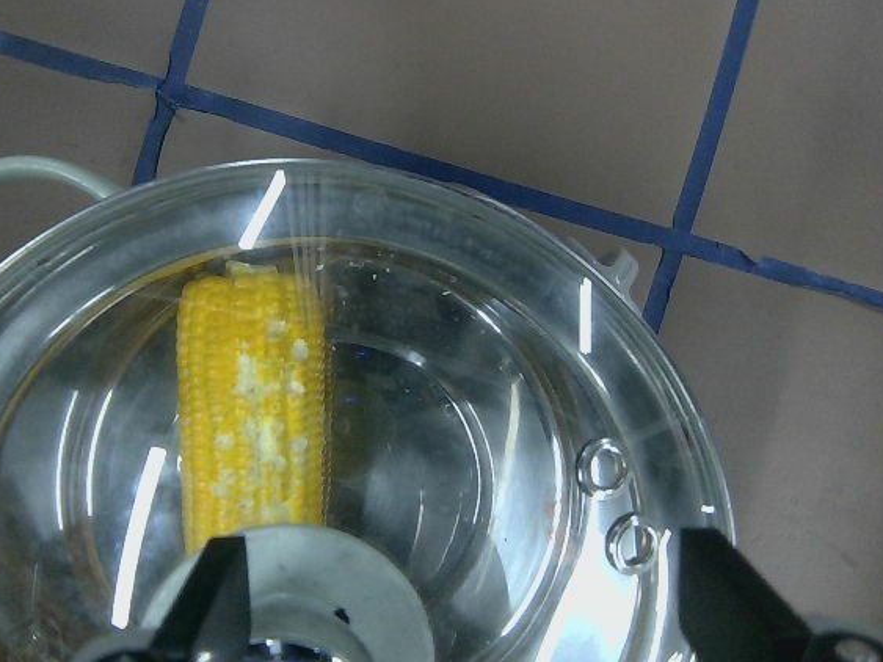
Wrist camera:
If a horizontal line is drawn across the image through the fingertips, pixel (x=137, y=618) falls below it.
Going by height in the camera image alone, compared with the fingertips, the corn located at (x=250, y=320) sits higher.
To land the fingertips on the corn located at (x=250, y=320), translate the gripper 6 centimetres left, 4 centimetres up and 6 centimetres forward.
